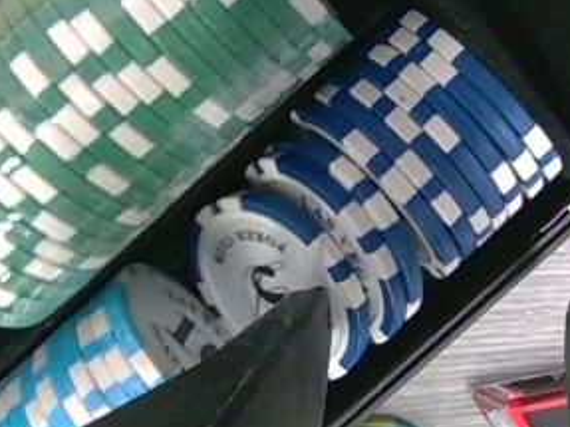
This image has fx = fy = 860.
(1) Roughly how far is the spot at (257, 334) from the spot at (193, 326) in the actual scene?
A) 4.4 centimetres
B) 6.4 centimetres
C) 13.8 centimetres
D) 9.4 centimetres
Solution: A) 4.4 centimetres
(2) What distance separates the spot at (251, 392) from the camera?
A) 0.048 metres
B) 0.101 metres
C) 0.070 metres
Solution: B) 0.101 metres
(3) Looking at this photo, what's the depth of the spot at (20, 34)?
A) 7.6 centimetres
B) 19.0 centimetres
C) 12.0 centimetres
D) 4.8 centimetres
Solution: C) 12.0 centimetres
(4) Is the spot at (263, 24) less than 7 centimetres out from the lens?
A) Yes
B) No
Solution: B) No
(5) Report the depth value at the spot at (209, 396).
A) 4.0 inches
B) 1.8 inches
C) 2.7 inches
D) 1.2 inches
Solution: A) 4.0 inches
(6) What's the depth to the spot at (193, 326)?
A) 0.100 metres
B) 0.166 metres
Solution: B) 0.166 metres
